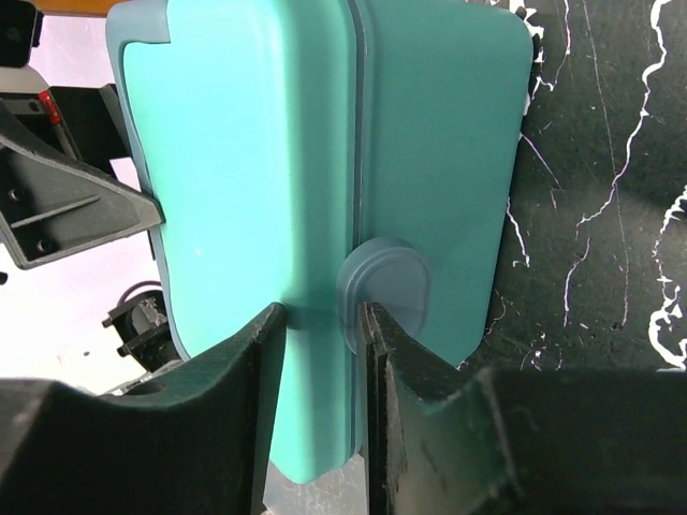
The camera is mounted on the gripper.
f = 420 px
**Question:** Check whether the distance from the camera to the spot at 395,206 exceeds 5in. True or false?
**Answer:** true

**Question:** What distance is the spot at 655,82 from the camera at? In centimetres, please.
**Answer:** 17.4cm

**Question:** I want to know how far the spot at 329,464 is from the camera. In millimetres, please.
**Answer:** 187mm

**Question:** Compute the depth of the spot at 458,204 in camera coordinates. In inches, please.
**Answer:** 7.5in

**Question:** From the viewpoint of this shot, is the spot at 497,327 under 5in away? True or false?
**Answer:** false

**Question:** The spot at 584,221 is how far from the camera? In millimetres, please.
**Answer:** 212mm

